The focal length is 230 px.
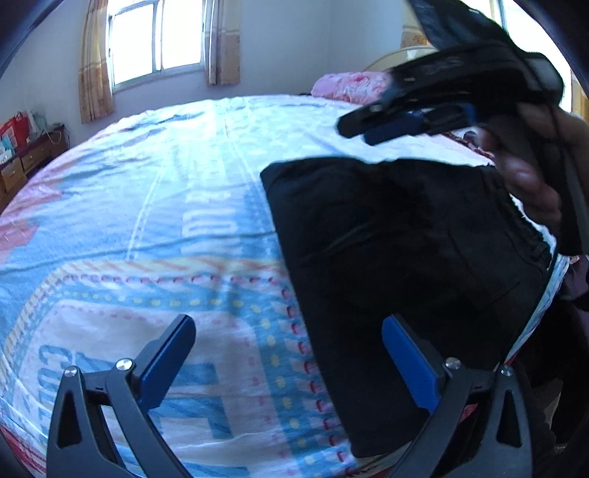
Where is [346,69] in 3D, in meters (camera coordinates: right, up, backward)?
(0.558, 1.720, -1.555)

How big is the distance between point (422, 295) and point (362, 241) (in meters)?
0.06

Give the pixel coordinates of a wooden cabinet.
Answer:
(22,162)

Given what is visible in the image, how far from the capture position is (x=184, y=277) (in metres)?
0.14

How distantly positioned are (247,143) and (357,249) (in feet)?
0.96

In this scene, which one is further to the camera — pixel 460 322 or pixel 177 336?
pixel 460 322

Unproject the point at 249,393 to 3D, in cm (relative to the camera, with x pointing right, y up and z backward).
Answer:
(-2.0, -7.6, -10.1)

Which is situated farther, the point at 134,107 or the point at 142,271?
the point at 134,107

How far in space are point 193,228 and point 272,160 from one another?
165mm

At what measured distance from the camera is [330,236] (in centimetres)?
15.3

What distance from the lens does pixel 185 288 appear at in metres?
0.14

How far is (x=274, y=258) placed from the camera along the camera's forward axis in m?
0.16

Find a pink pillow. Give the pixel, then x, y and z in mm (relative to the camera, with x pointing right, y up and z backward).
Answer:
[350, 84], at (363, 975, -1008)

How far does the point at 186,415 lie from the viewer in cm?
8.5

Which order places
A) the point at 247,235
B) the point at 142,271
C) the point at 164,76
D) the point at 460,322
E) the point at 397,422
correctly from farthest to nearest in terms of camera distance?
the point at 164,76 → the point at 247,235 → the point at 142,271 → the point at 460,322 → the point at 397,422

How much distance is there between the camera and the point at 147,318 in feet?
0.38

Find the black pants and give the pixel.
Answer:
(404,276)

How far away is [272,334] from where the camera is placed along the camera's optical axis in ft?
0.41

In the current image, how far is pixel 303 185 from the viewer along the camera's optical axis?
0.18 meters

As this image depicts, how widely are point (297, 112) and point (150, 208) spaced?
0.58m
